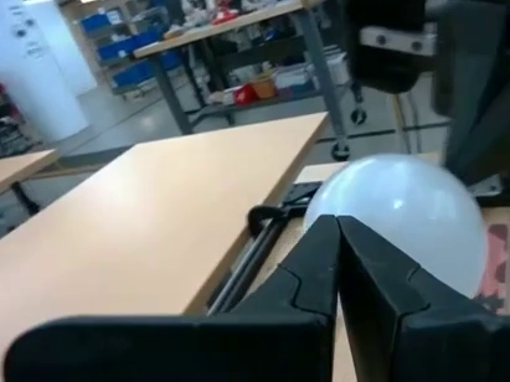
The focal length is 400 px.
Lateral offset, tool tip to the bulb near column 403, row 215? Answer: Right 23mm
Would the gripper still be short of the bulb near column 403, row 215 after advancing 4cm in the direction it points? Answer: Nope
